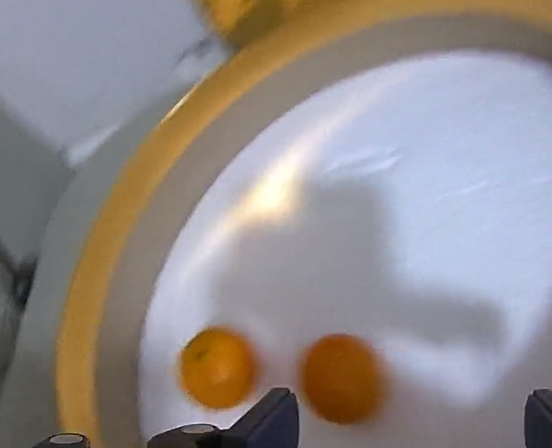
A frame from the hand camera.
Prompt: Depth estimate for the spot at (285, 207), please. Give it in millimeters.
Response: Approximately 411 millimeters.

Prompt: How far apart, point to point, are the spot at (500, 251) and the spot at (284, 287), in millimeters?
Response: Approximately 138 millimeters.

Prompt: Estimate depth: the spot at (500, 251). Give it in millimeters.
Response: Approximately 297 millimeters.

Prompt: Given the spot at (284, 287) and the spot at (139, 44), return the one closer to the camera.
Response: The spot at (284, 287).

